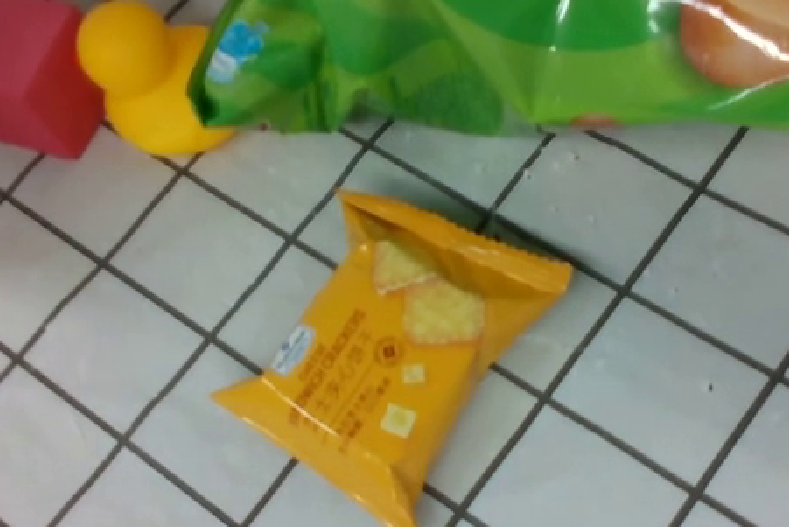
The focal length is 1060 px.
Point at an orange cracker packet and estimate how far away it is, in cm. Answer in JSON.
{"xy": [363, 394], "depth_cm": 27.2}
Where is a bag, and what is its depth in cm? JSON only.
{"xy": [478, 30], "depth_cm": 27.0}
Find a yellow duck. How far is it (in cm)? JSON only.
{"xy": [140, 58], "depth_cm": 32.3}
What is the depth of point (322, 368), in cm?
27.5
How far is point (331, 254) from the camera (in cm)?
32.0
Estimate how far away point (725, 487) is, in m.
0.27
